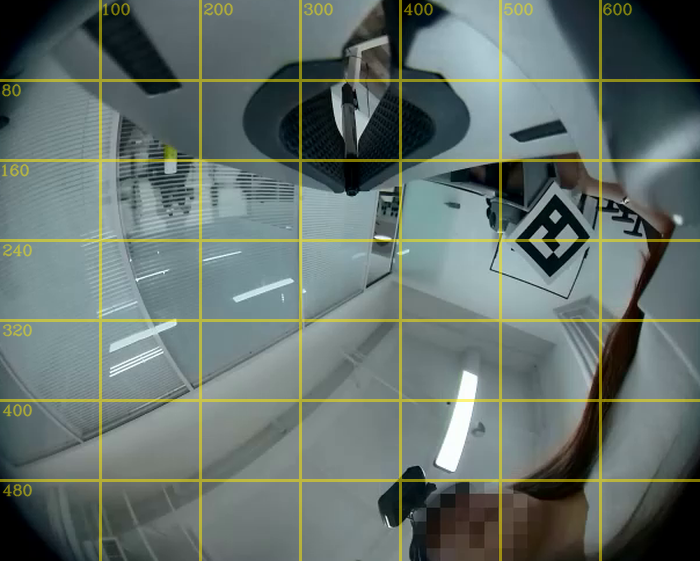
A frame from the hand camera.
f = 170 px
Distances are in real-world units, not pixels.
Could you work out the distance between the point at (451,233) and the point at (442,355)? 1.97 metres
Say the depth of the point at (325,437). 1.53 metres
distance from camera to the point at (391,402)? 1.94 metres
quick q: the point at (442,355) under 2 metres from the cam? no
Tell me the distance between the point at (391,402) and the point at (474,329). 1.75 metres
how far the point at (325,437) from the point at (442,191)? 3.38 metres
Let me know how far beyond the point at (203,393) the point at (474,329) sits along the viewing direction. 1.53 metres
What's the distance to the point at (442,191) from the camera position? 2.11 metres
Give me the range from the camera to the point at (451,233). 2.23 metres
